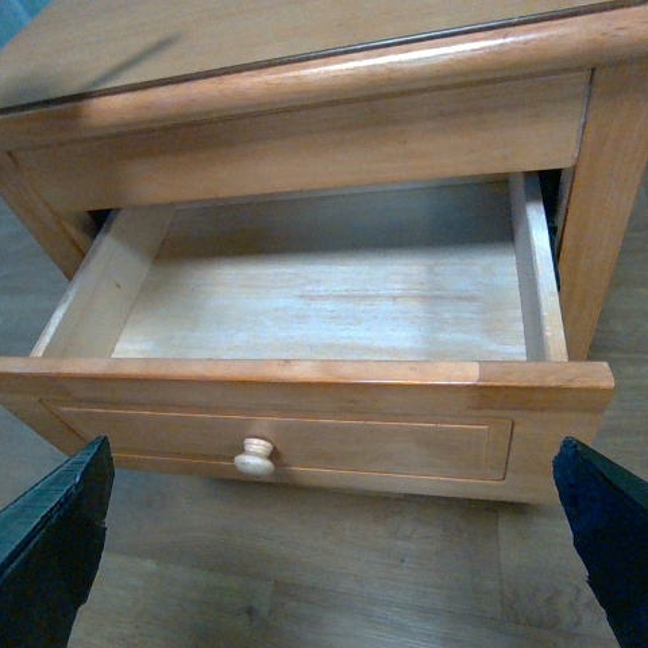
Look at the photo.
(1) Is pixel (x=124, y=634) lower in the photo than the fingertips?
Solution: Yes.
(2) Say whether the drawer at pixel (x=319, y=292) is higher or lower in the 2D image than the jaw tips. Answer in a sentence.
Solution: The drawer at pixel (x=319, y=292) is higher in the 2D image.
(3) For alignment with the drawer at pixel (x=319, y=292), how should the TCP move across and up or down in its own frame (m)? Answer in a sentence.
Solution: In gripper coordinates, pointing the fingers straight at the drawer at pixel (x=319, y=292) calls for a shift of 0.025 m right and 0.132 m down.
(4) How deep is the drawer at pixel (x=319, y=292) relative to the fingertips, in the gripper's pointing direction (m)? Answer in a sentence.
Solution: Projected onto the approach axis, the distance from the fingertips to the drawer at pixel (x=319, y=292) comes to 0.339 m.
